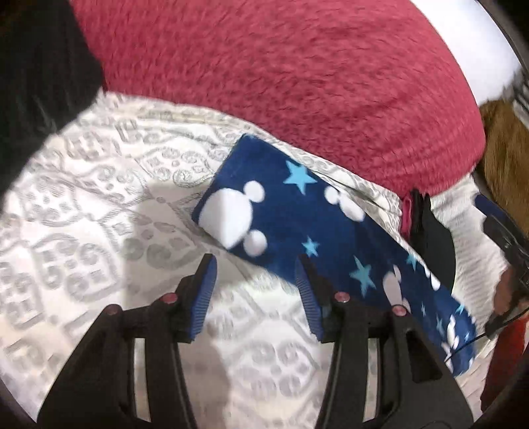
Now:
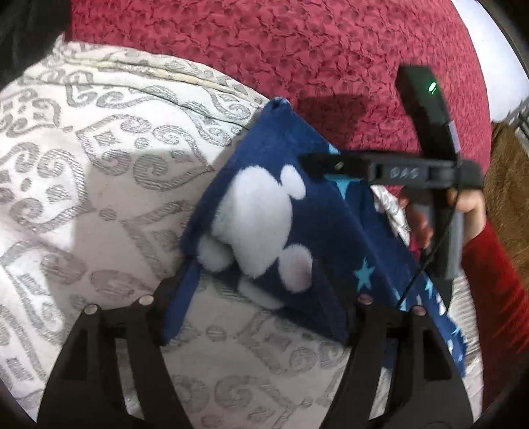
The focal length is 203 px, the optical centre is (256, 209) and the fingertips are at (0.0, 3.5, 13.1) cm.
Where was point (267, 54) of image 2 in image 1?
[247, 95]
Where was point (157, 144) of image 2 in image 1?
[184, 163]
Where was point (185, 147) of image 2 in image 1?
[200, 163]
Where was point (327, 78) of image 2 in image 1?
[292, 102]
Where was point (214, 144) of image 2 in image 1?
[217, 160]
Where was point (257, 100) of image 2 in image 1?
[245, 127]
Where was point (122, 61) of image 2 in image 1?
[153, 112]
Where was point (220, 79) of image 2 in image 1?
[219, 116]
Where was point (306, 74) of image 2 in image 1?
[276, 103]
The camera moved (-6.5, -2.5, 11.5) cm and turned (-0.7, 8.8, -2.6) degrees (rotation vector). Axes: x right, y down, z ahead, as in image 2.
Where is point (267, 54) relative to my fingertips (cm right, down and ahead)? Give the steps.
Same point in image 1: (247, 95)
Lens distortion: too large to triangulate
Depth ≈ 17.6 cm
Right of the camera ≈ 1.2 cm
Down from the camera ≈ -17.2 cm
From the fingertips = (right, down, depth) − fingertips = (1.2, -17.2, 17.6) − (0.0, 3.5, 13.1) = (1.2, -20.7, 4.5) cm
Would closing now pinch that exact spot? no
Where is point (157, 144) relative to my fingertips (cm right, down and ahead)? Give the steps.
Same point in image 1: (184, 163)
Lens distortion: too large to triangulate
Depth ≈ 11.5 cm
Right of the camera ≈ -6.4 cm
Down from the camera ≈ -4.3 cm
From the fingertips = (right, down, depth) − fingertips = (-6.4, -4.3, 11.5) − (0.0, 3.5, 13.1) = (-6.4, -7.8, -1.6) cm
Would closing now pinch that exact spot? no
